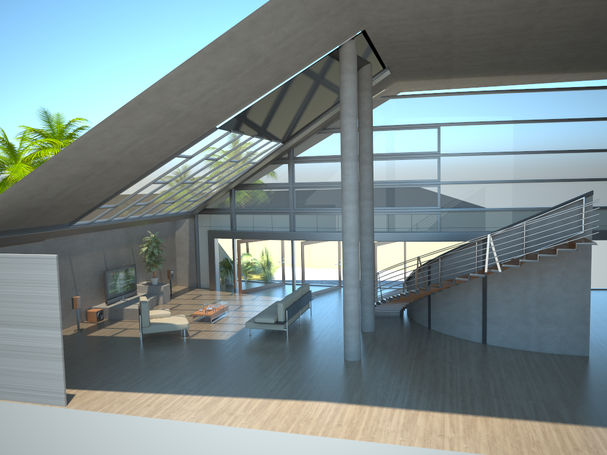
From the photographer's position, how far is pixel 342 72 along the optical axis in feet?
36.6

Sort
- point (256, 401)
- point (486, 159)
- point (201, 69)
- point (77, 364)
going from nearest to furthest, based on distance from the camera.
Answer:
point (201, 69), point (256, 401), point (77, 364), point (486, 159)

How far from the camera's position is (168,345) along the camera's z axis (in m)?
13.1

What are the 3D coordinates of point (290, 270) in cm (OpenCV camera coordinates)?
(-58, 195, 2391)

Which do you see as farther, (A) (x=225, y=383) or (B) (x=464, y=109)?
(B) (x=464, y=109)

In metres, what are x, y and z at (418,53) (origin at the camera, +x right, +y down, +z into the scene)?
(2.88, -4.37, 13.20)

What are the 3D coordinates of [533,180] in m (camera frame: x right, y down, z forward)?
(7.26, -1.48, 16.56)

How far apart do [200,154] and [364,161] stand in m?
4.18

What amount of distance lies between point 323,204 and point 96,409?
34.6 feet

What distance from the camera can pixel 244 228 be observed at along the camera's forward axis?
63.2 feet

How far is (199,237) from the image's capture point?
66.4 ft

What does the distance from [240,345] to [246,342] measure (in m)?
0.23

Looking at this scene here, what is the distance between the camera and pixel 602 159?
53.7 feet

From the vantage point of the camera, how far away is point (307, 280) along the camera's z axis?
18157 millimetres

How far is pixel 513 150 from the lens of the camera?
1659 cm

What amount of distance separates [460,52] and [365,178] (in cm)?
391

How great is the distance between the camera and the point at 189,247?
2048 cm

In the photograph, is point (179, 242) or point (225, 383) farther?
point (179, 242)

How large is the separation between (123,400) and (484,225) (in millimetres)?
12073

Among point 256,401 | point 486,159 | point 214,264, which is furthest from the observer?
point 214,264

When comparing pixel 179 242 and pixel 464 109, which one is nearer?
pixel 464 109

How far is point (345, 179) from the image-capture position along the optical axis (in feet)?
37.1

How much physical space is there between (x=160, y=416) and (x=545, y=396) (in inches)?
268
